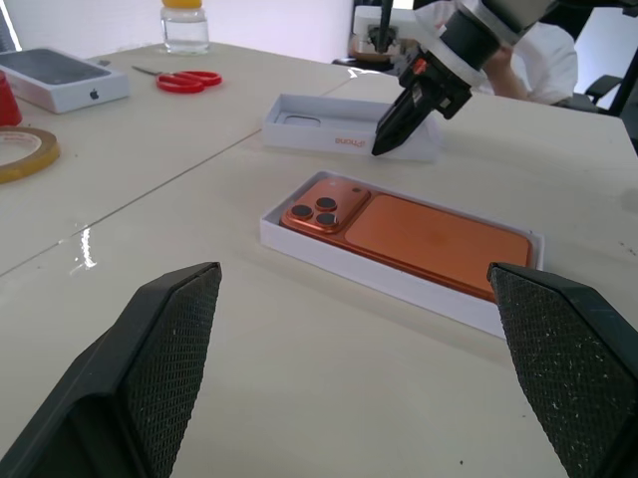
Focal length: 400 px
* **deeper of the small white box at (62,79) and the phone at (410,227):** The small white box
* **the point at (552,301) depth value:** 8 centimeters
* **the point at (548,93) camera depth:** 91 centimeters
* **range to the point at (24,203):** 31 centimeters
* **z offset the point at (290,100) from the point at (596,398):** 42 centimeters
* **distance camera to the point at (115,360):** 6 centimeters
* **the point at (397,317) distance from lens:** 23 centimeters
